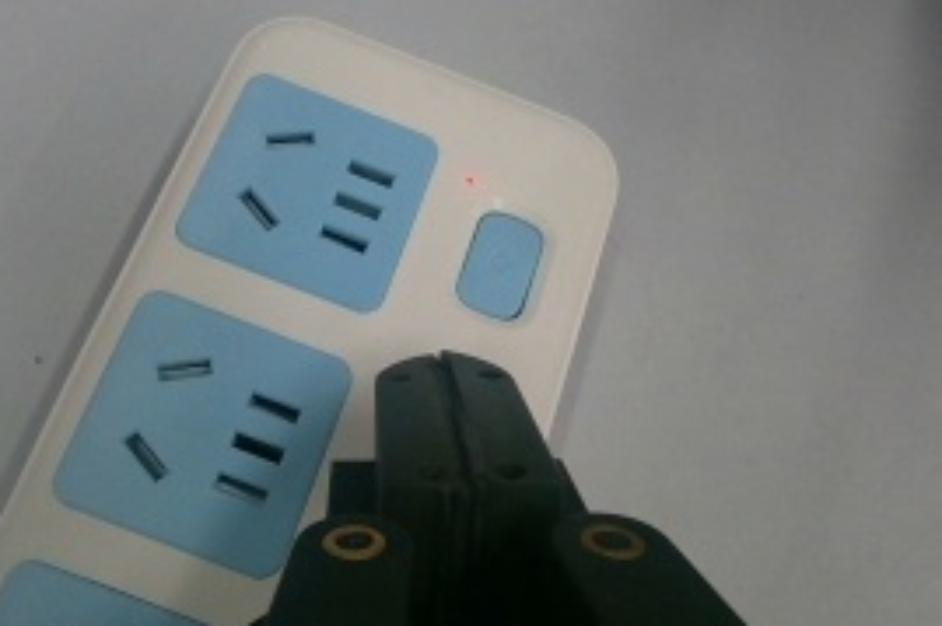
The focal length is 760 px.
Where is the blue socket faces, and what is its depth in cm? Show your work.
Position in the image: (309, 194)
Edge pixels: (215, 154), (407, 230)
Span in the image = √((407 − 215)² + (230 − 154)²) = 206 px
Real span ≈ 3.4 cm
Depth = focal length × real span / span in the image = 760 × 3.4 / 206 = 12.5 cm
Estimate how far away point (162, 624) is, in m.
0.104
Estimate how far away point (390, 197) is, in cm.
12.5
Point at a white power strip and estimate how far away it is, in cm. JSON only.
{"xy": [152, 354], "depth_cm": 11.4}
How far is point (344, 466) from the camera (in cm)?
10.7
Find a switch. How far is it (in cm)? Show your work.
Position in the image: (502, 264)
Edge pixels: (465, 254), (535, 277)
Span in the image = √((535 − 465)² + (277 − 254)²) = 74 px
Real span ≈ 1.2 cm
Depth = focal length × real span / span in the image = 760 × 1.2 / 74 = 12.3 cm
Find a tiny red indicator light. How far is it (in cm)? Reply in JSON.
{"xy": [499, 201], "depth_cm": 12.7}
